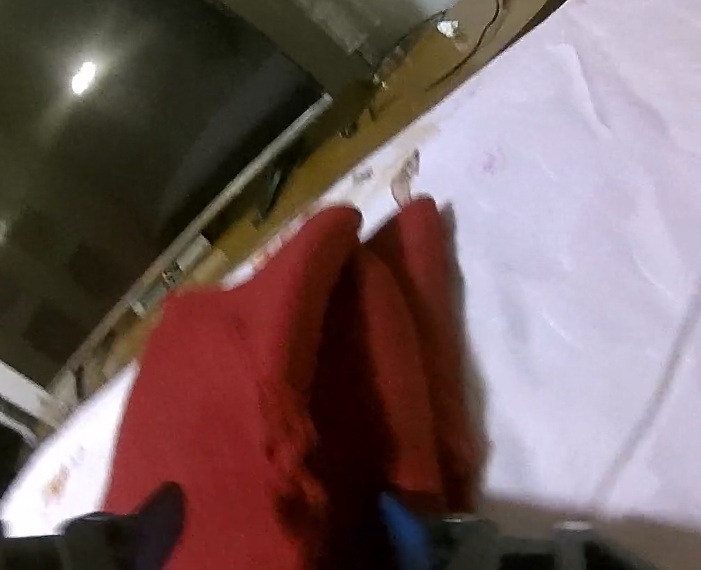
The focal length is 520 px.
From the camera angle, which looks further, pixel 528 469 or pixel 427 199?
pixel 427 199

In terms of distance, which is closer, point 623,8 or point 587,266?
point 587,266

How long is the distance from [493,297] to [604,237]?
52mm

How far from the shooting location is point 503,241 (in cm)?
22.8

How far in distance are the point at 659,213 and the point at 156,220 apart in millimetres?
952

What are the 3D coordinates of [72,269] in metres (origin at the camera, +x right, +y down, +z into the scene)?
(-0.609, -0.052, 1.060)

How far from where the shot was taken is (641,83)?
0.218 metres

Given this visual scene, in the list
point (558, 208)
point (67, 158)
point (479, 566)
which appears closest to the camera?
point (479, 566)

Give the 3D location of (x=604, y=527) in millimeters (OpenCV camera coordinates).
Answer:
(69, 60, 117)

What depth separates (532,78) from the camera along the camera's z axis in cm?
30.1

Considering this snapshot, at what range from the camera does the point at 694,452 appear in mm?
111

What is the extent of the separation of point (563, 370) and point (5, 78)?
1.005m

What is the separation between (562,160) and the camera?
23.1cm

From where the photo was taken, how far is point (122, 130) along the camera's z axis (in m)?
0.859

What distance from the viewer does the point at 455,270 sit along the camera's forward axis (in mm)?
240

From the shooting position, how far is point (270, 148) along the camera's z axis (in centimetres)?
88.3

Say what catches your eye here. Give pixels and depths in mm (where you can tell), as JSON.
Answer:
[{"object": "dark television", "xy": [85, 126], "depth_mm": 846}, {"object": "red cloth", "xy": [240, 400]}]

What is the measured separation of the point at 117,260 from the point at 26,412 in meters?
1.079
